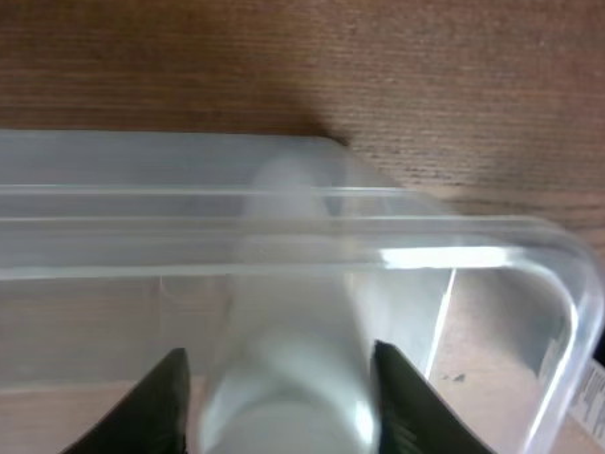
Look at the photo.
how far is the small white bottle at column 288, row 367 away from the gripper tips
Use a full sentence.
The small white bottle at column 288, row 367 is located 2.2 cm from the end effector's fingertips.
